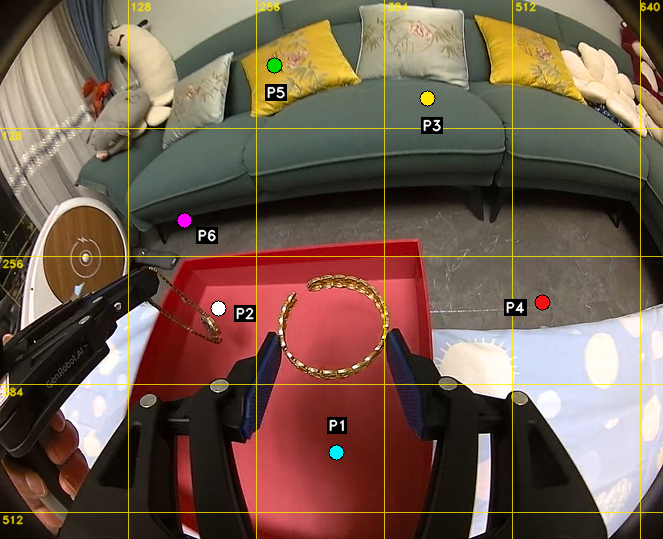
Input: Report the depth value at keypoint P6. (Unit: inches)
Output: 49.1 inches
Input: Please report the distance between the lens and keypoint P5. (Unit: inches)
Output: 29.1 inches
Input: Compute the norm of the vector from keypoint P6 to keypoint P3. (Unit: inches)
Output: 51.7 inches
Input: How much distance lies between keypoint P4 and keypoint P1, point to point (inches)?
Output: 27.3 inches
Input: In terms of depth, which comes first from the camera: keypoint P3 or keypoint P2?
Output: keypoint P2
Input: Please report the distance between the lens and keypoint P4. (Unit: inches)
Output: 20.7 inches
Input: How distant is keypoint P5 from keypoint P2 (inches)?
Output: 38.1 inches
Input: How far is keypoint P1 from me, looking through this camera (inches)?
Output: 5.9 inches
